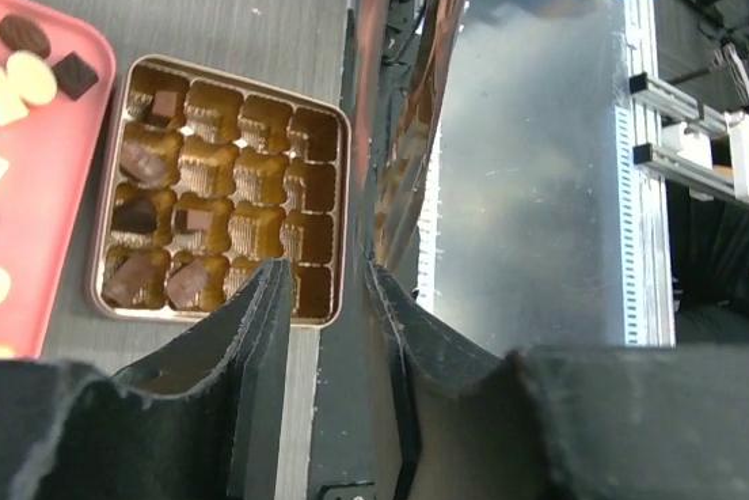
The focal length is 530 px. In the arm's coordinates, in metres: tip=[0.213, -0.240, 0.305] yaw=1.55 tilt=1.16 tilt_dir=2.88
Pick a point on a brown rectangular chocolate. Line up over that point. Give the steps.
Brown rectangular chocolate: at (163, 110)
Spot straight below the gripper: (141, 302)
Gap right in the picture ≈ 0.001 m
Gap up in the picture ≈ 0.138 m
Picture right, in the arm's axes = (cos(yaw), sin(yaw)) = (cos(1.55), sin(1.55)) = (0.021, 1.000)
Picture up, in the arm's axes = (-sin(yaw), cos(yaw)) = (-1.000, 0.021)
Move = gap right · picture right + gap up · picture up = 0.001 · (0.021, 1.000) + 0.138 · (-1.000, 0.021) = (-0.138, 0.004) m
Goal = tip + move = (0.213, -0.240) + (-0.138, 0.004) = (0.075, -0.236) m
Length of the move = √((-0.138)² + 0.004²) = 0.138 m
Lined up before moving (within 0.02 m)? 0.138 ≥ 0.02, so no
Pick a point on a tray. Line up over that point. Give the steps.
Tray: at (254, 154)
Spot straight below the gripper: (141, 302)
Gap right in the picture ≈ 0.075 m
Gap up in the picture ≈ 0.117 m
Picture right, in the arm's axes = (cos(yaw), sin(yaw)) = (cos(1.55), sin(1.55)) = (0.021, 1.000)
Picture up, in the arm's axes = (-sin(yaw), cos(yaw)) = (-1.000, 0.021)
Move = gap right · picture right + gap up · picture up = 0.075 · (0.021, 1.000) + 0.117 · (-1.000, 0.021) = (-0.115, 0.077) m
Goal = tip + move = (0.213, -0.240) + (-0.115, 0.077) = (0.098, -0.163) m
Length of the move = √((-0.115)² + 0.077²) = 0.138 m
Lined up before moving (within 0.02 m)? 0.138 ≥ 0.02, so no
